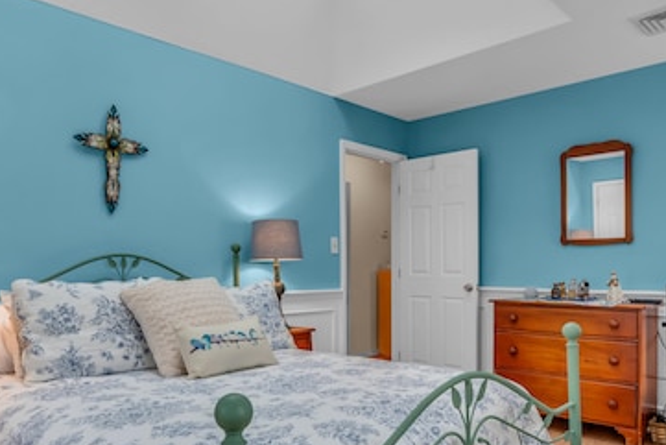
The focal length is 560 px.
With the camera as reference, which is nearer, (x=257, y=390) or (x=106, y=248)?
(x=257, y=390)

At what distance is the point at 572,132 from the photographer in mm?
4156

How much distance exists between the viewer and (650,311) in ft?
11.4

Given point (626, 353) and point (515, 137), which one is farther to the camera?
point (515, 137)

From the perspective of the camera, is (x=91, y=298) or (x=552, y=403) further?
(x=552, y=403)

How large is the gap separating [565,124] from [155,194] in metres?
2.92

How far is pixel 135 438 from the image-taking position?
4.62 feet

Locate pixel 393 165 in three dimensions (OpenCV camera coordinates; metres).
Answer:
(0.54, -0.49, 5.06)

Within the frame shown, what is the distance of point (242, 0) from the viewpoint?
12.2 feet

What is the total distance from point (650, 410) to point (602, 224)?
1.27 metres

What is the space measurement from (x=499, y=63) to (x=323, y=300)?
2.04m

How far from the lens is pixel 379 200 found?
6397mm

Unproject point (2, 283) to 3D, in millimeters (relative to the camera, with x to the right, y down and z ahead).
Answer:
(-1585, 298, 2679)

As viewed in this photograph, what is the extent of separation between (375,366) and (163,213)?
1683mm

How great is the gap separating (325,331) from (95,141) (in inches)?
84.2

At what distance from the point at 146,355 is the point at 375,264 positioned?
4.06m

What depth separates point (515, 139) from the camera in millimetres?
4455

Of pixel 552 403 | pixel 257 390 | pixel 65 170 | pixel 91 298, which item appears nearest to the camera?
pixel 257 390

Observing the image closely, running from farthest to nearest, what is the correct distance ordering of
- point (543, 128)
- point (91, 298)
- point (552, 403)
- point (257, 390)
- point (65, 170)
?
point (543, 128) > point (552, 403) > point (65, 170) > point (91, 298) > point (257, 390)

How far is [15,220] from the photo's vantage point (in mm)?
2756

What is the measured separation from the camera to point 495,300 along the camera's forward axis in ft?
13.2

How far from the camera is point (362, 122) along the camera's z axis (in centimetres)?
470

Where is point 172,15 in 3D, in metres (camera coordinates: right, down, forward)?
(-0.94, -1.20, 3.41)
